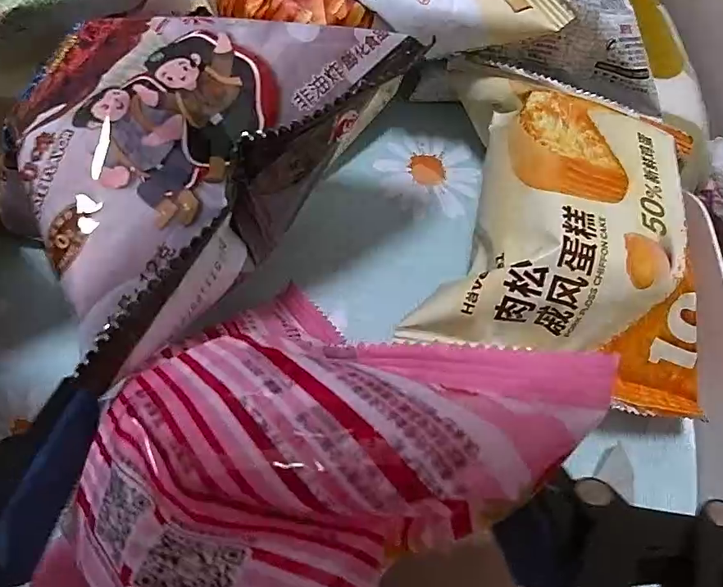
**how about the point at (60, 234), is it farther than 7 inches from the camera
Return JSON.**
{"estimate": false}

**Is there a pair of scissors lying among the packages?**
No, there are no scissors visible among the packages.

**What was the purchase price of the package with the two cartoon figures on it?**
The purchase price of that package cannot be determined from the photo.

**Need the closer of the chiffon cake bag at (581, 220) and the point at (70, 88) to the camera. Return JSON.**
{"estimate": "point at (70, 88)"}

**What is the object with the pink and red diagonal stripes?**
A plastic snack package

